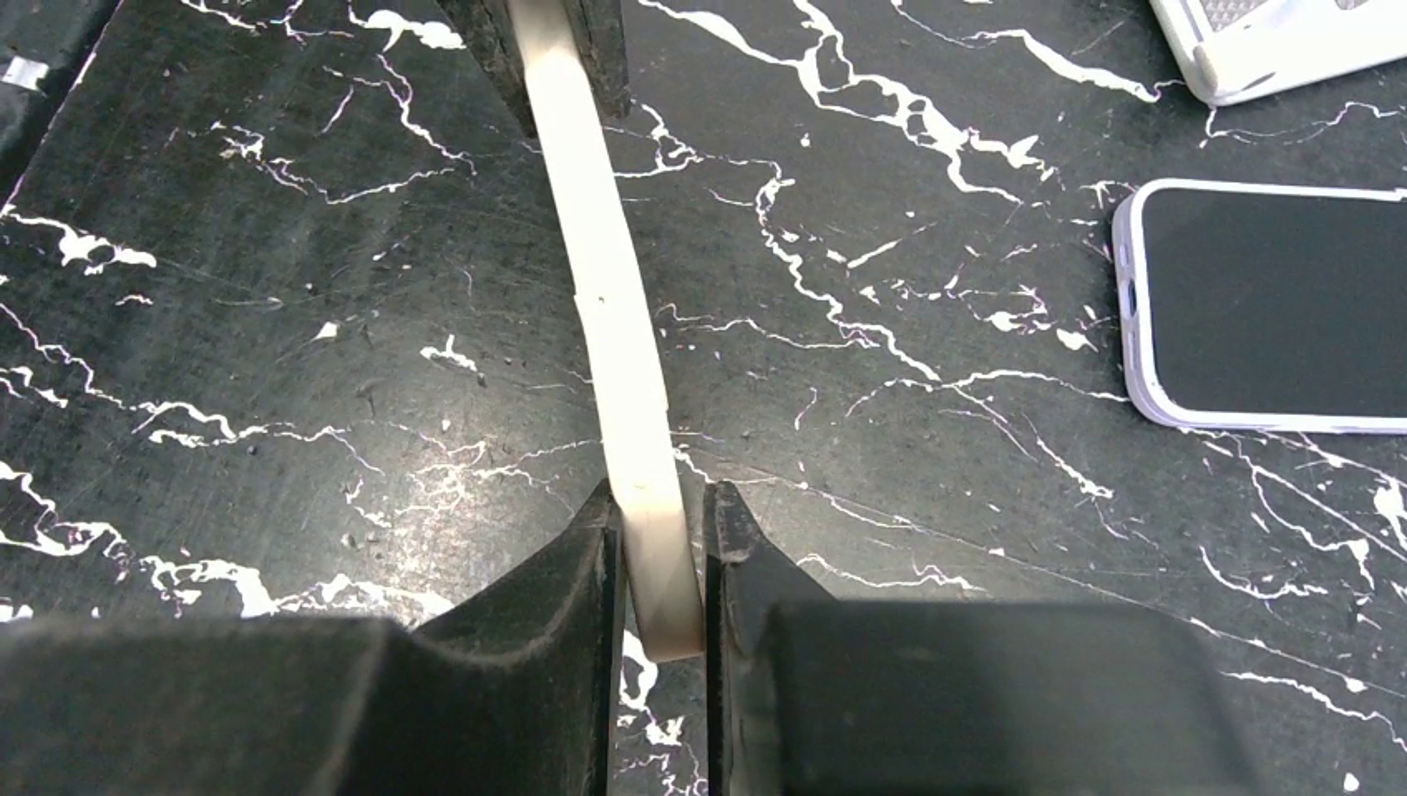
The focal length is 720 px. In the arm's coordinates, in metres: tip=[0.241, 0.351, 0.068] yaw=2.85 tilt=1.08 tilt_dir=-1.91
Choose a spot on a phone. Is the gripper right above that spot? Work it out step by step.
Phone: at (1263, 266)
Where the gripper would land: (666, 490)
Error right in the picture ~ 0.181 m
Error up in the picture ~ 0.070 m
Picture right, in the arm's axes = (cos(yaw), sin(yaw)) = (cos(2.85), sin(2.85)) = (-0.958, 0.287)
Picture up, in the arm's axes = (-sin(yaw), cos(yaw)) = (-0.287, -0.958)
Move = error right * picture right + error up * picture up = 0.181 * (-0.958, 0.287) + 0.070 * (-0.287, -0.958) = (-0.193, -0.015) m
New position = tip + move = (0.241, 0.351) + (-0.193, -0.015) = (0.048, 0.336) m
Distance to move = sqrt((-0.193)**2 + (-0.015)**2) = 0.194 m
Lined up (within 0.02 m)? 0.194 >= 0.02, so no
